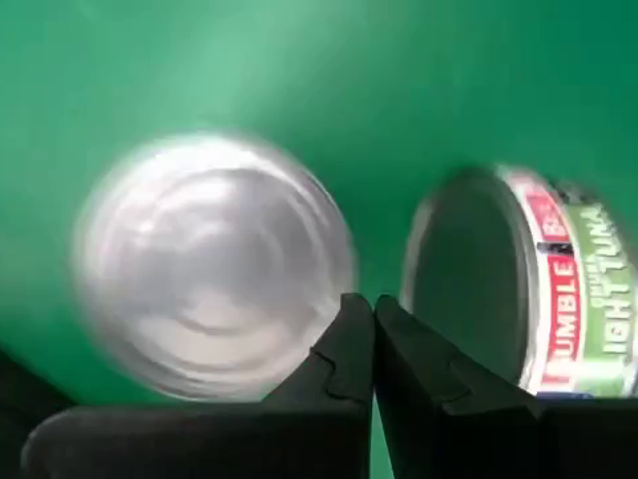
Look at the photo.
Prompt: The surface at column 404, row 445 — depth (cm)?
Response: 7.3

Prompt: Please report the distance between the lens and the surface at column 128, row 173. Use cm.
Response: 15.9

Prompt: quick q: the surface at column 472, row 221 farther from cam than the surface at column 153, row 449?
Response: yes

